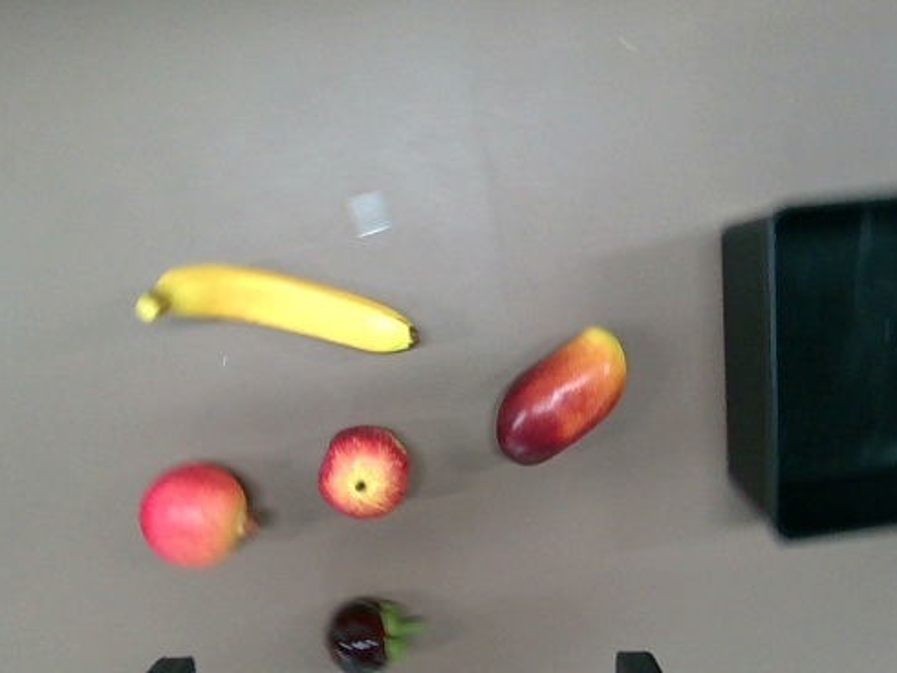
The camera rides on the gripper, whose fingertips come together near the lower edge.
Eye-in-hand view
To be in line with the apple, the fingertips should slide 6 cm left.
As shown by the wrist cam, the gripper reaches the box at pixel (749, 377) in aim by moving up.
Looking down the gripper's axis, the fingertips are behind the box by 36 cm.
In the left-right direction, the box is displaced from the claw by 23 cm right.
Along the gripper's own axes, the banana is offset from the fingertips by 12 cm left, 10 cm up and 36 cm forward.
Looking through the camera, the apple is about 52 cm away.
